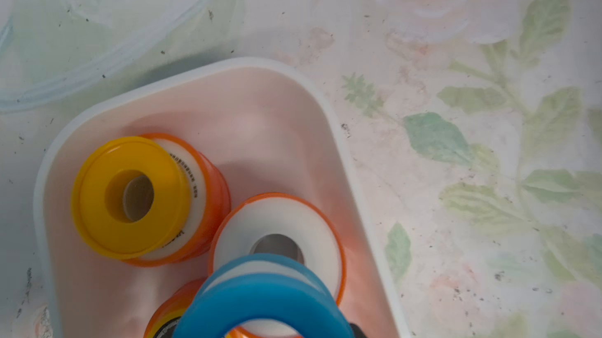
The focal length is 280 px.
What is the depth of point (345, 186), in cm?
14.5
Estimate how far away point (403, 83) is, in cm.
20.8
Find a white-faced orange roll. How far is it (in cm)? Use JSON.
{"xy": [277, 224], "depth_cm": 15.2}
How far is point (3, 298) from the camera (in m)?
0.209
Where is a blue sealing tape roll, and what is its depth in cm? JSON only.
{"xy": [263, 286], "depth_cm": 7.3}
